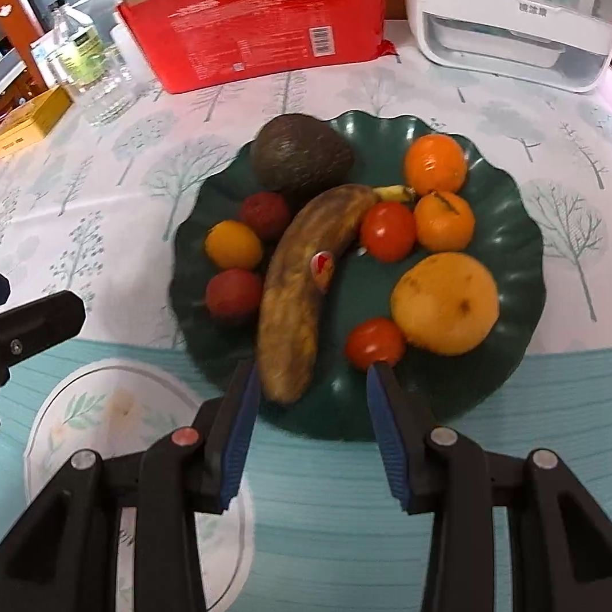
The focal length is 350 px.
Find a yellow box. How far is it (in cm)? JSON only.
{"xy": [52, 106], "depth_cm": 42.3}
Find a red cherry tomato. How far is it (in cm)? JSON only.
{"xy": [376, 338], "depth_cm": 17.5}
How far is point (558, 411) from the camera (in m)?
0.161
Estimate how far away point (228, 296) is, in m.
0.193
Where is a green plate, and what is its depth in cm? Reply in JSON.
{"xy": [332, 410], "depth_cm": 16.9}
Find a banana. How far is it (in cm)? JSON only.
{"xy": [328, 222], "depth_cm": 19.7}
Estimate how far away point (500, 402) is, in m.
0.172
